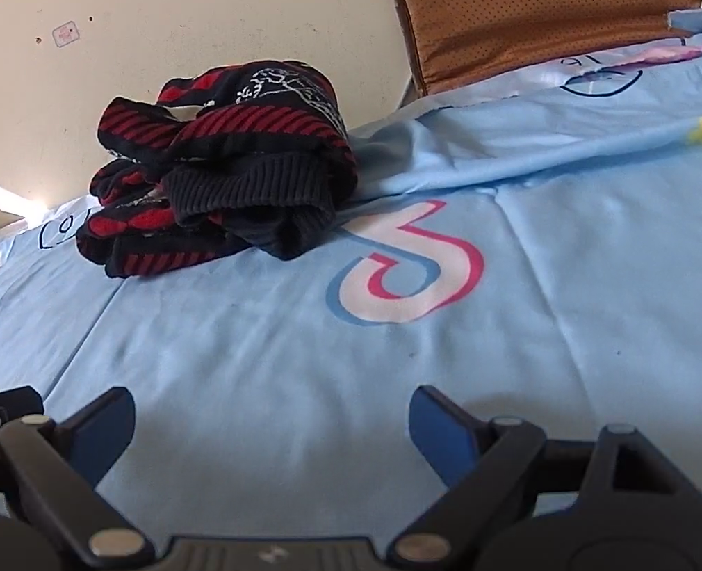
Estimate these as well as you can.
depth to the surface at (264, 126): 281 mm.
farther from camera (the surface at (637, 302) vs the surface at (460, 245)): The surface at (460, 245).
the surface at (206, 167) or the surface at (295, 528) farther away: The surface at (206, 167).
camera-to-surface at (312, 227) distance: 272 mm.
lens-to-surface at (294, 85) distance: 313 mm.
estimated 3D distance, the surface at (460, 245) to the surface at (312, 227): 80 mm.
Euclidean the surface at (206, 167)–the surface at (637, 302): 240 mm.
